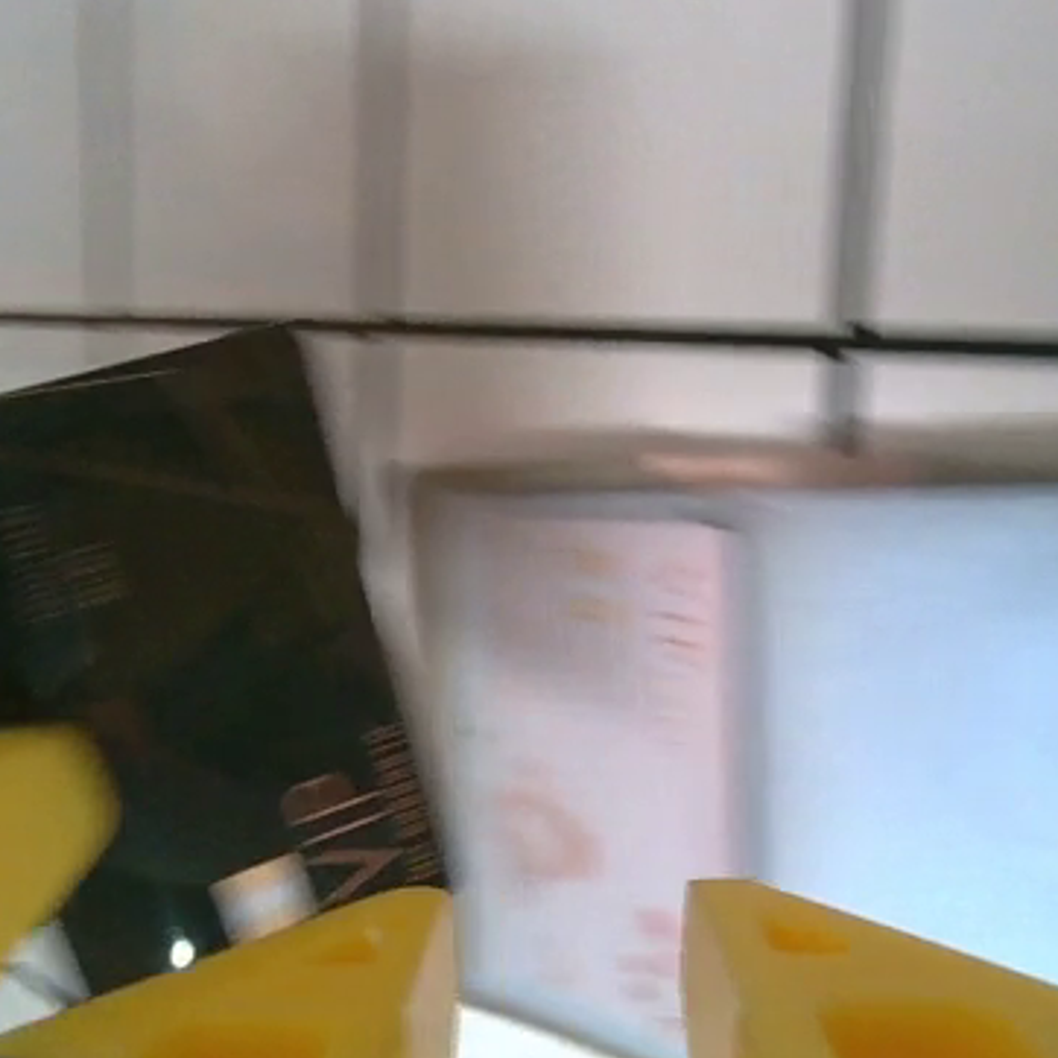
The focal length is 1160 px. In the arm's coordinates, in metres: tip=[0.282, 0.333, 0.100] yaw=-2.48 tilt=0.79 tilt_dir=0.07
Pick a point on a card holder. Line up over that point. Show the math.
Card holder: at (1015, 711)
Spot straight below the gripper: (953, 746)
Error right in the picture ≈ 0.009 m
Error up in the picture ≈ 0.006 m
Picture right, in the arm's axes = (cos(yaw), sin(yaw)) = (cos(-2.48), sin(-2.48)) = (-0.789, -0.614)
Picture up, in the arm's axes = (-sin(yaw), cos(yaw)) = (0.614, -0.789)
Move = error right · picture right + error up · picture up = 0.009 · (-0.789, -0.614) + 0.006 · (0.614, -0.789) = (-0.003, -0.010) m
Goal = tip + move = (0.282, 0.333) + (-0.003, -0.010) = (0.279, 0.323) m
Distance to move = √((-0.003)² + (-0.010)²) = 0.010 m
Lined up already (within 0.02 m)? 0.010 < 0.02, so yes
